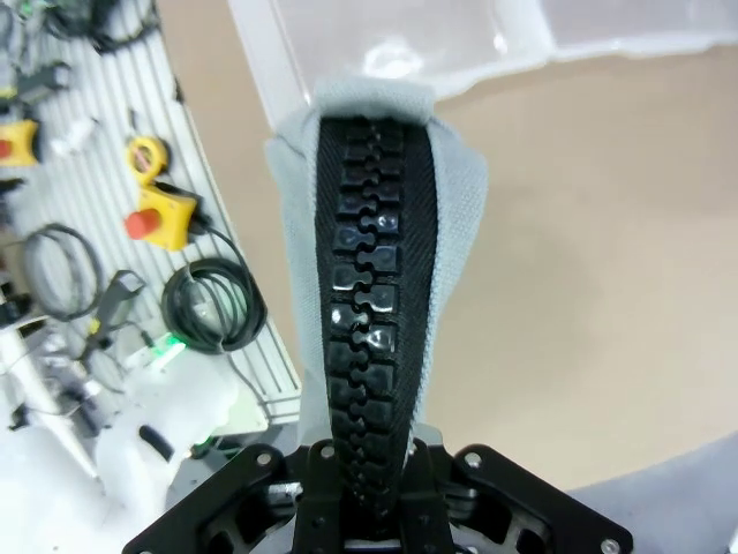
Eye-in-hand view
The distance between the lens and the pouch at x=375, y=289 is 83 millimeters.
Ranking the spot at pixel x=623, y=68 and the spot at pixel x=253, y=227 by depth, the farther comes out as the spot at pixel x=253, y=227.
Comparing the spot at pixel x=153, y=481 with the spot at pixel x=200, y=515, the nearer to the camera is the spot at pixel x=200, y=515.
Measured in 3D, the distance from the pouch at x=375, y=289 to the spot at pixel x=623, y=68 is 369 millimeters.
Straight-line distance, the spot at pixel x=138, y=493 to the spot at pixel x=579, y=322: 527 millimeters.
The depth of the spot at pixel x=579, y=322 is 392 millimeters.
